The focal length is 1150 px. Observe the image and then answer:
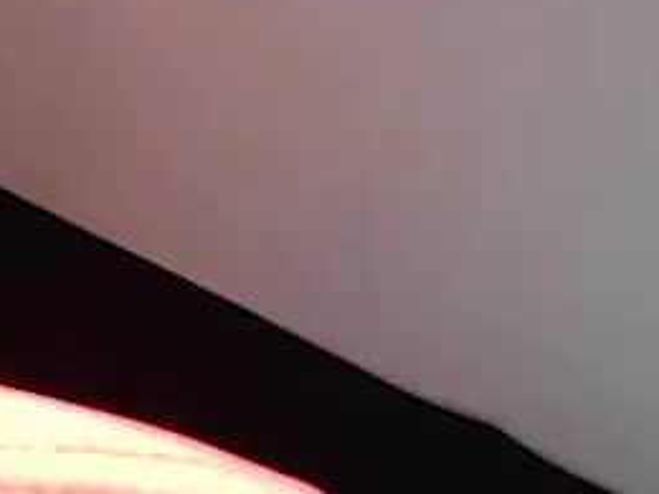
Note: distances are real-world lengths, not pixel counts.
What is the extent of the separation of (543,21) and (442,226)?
0.278 ft

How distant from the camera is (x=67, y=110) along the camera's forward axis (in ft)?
1.353

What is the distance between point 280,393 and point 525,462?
102 millimetres

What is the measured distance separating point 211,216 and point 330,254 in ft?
0.149

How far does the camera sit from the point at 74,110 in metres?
0.412

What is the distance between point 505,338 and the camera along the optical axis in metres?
0.418

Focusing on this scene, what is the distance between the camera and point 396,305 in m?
0.422

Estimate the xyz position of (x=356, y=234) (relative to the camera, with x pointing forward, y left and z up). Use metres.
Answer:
(0.408, -0.009, 0.004)

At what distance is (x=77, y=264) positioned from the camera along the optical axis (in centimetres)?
41.9

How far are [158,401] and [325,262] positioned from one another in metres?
0.079

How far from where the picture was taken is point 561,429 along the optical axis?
43.9 centimetres

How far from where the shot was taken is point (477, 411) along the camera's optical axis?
0.444 meters

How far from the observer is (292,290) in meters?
0.431

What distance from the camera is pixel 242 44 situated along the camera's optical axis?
378 mm

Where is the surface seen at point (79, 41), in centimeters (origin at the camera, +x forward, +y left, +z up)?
(39.5, 8.3, 6.8)

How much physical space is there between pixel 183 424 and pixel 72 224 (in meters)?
0.090

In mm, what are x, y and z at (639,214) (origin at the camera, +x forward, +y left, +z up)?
(369, -100, 11)

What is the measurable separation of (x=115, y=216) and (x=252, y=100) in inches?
3.11
